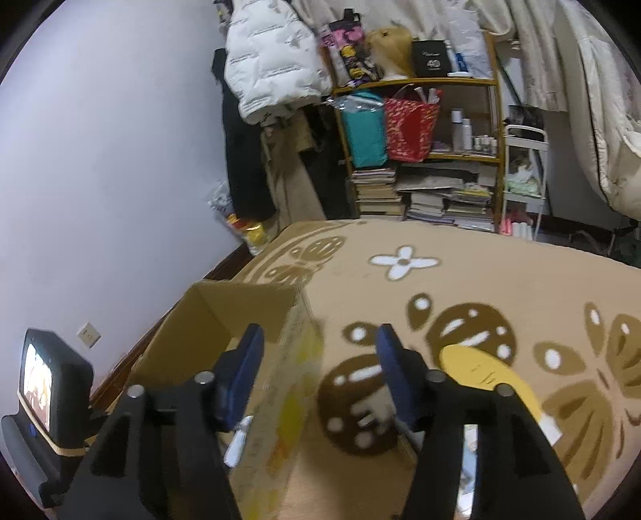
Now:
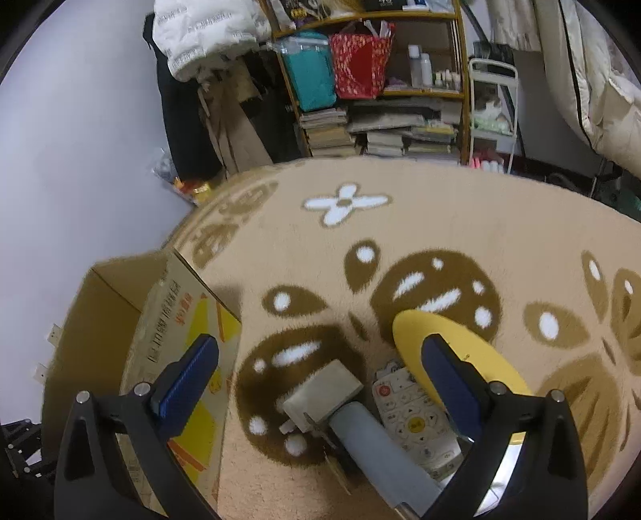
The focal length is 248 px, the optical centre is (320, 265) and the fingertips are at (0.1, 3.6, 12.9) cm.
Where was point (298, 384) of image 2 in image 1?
[369, 394]
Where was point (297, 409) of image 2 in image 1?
[367, 413]
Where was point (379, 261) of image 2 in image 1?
[431, 309]
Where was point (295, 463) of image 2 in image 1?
[362, 454]
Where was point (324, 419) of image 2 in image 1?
[388, 421]
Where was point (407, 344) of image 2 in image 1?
[451, 367]
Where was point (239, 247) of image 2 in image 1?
[317, 288]
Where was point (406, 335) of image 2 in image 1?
[451, 361]
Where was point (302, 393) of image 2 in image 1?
[372, 401]
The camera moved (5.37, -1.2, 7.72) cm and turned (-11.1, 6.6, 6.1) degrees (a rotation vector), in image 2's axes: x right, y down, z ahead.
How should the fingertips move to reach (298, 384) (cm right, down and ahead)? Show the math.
Same point in image 1: (369, 394)
Lens distortion: too large to triangulate
Estimated depth: about 18.0 cm
Right of the camera: about -1.8 cm
Down from the camera: about 9.5 cm
Offset = (right, down, depth) - fingertips = (-1.8, 9.5, 18.0) - (0.1, 3.6, 12.9) = (-1.9, 5.9, 5.1) cm
Between the fingers? no
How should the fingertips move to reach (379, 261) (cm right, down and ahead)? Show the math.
Same point in image 1: (431, 309)
Lens distortion: too large to triangulate
Estimated depth: about 23.5 cm
Right of the camera = (x - centre x) * depth / focal length = (379 - 320) * 23.5 / 248 = 5.6 cm
Down from the camera = (y - centre y) * depth / focal length = (261 - 265) * 23.5 / 248 = -0.4 cm
Offset = (right, down, depth) - fingertips = (5.6, -0.4, 23.5) - (0.1, 3.6, 12.9) = (5.5, -4.0, 10.6) cm
Between the fingers? no
